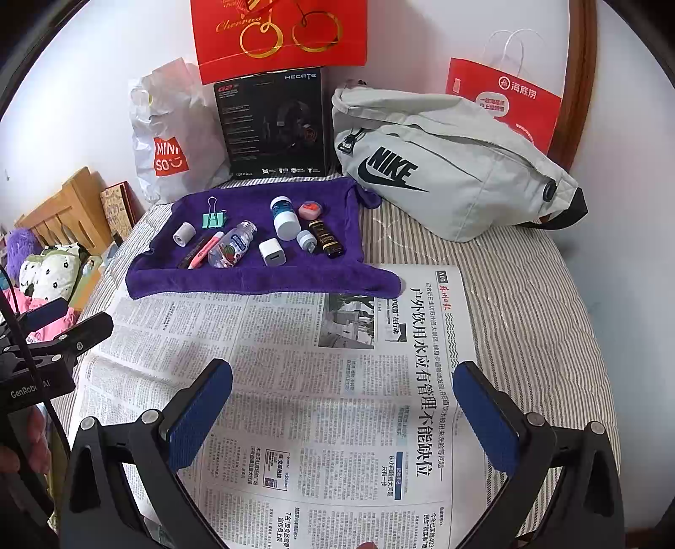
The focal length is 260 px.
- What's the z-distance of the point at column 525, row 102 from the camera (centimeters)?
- I'd say 29.9cm.
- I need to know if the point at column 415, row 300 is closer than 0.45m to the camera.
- yes
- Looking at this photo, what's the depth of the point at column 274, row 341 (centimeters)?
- Estimated at 28.0cm.
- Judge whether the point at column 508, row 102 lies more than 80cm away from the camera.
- no
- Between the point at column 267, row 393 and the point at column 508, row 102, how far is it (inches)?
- Approximately 23.2in.
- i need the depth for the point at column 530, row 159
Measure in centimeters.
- Approximately 23.8cm.
